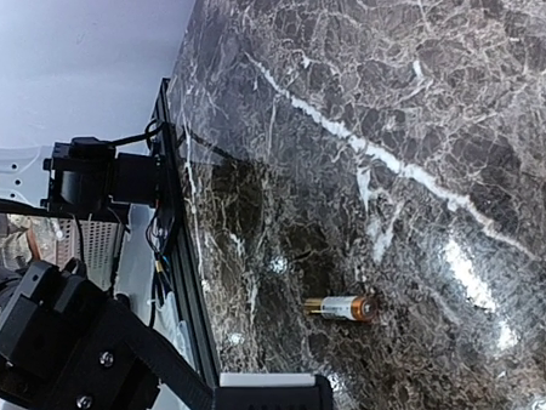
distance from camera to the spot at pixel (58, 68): 56.8 cm
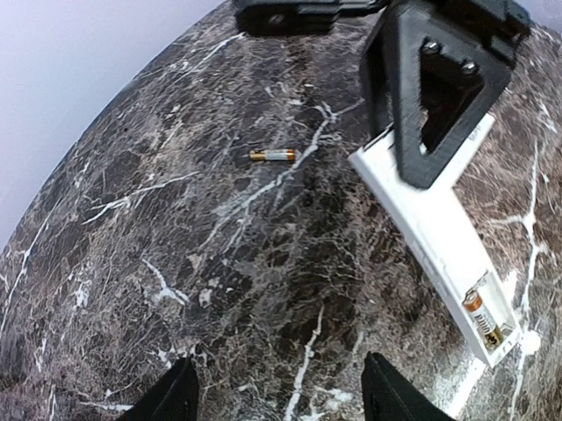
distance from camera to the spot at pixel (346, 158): 27.1 cm
